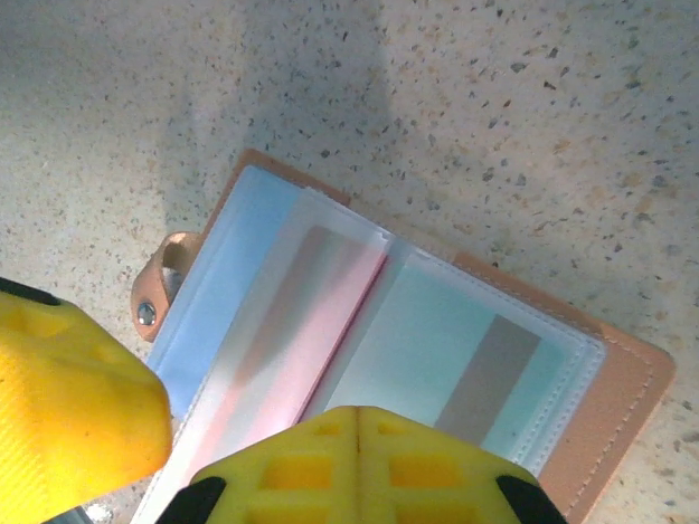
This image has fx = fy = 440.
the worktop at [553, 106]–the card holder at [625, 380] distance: 8 cm
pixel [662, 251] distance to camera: 10 cm
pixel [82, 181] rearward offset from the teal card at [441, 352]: 14 cm
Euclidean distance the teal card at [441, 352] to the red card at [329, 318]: 4 cm
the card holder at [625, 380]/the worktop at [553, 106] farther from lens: the worktop
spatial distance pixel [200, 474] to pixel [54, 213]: 27 cm
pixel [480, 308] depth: 12 cm
